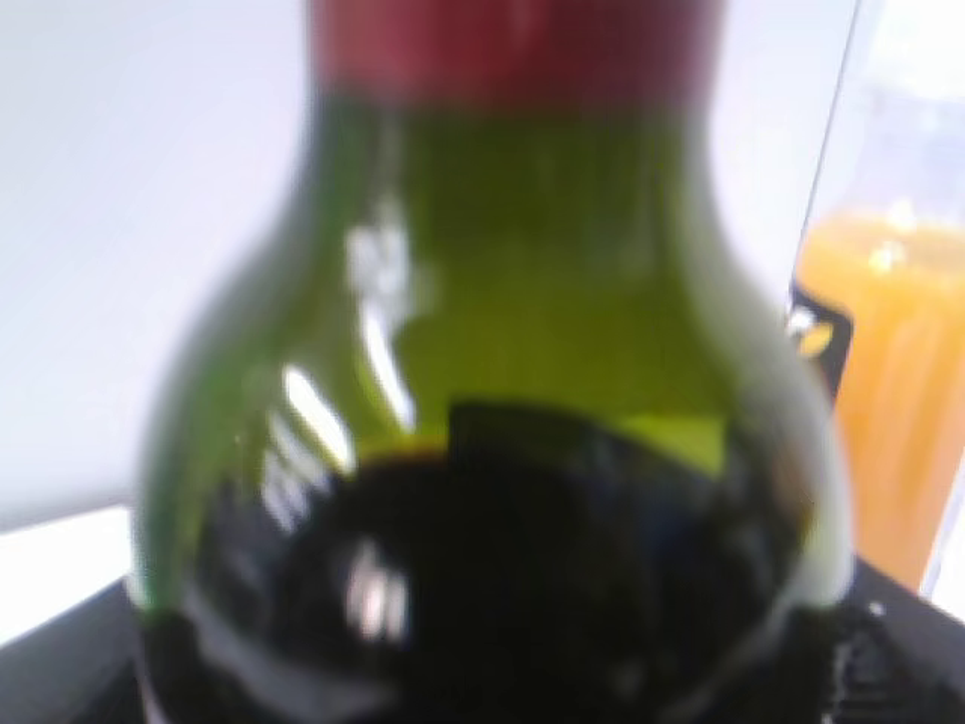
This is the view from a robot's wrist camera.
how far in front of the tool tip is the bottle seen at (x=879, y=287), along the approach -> roughly 59 mm
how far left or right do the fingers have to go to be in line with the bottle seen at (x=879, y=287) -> 85 mm to the right
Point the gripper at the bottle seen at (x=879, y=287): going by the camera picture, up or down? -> up
